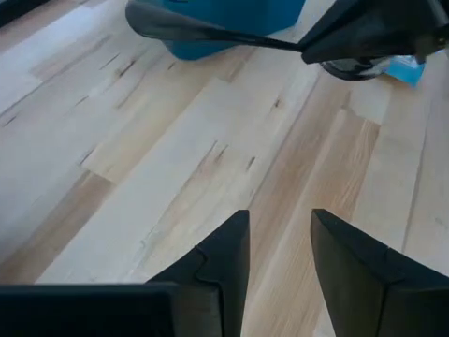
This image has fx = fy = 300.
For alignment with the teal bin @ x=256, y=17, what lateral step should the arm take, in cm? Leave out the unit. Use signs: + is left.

1.2

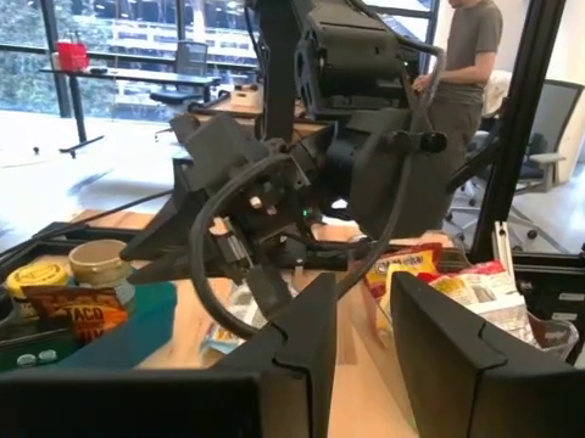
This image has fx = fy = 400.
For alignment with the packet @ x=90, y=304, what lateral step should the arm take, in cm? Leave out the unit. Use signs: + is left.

24.7

